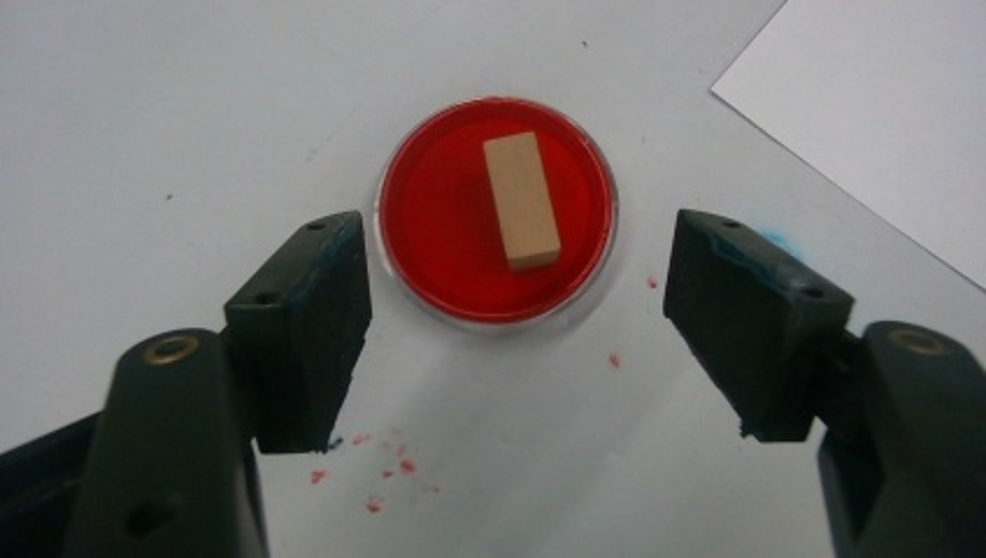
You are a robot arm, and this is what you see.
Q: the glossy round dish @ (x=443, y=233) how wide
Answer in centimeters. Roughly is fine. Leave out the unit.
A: 8
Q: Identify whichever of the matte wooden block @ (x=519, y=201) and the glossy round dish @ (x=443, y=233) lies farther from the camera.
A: glossy round dish
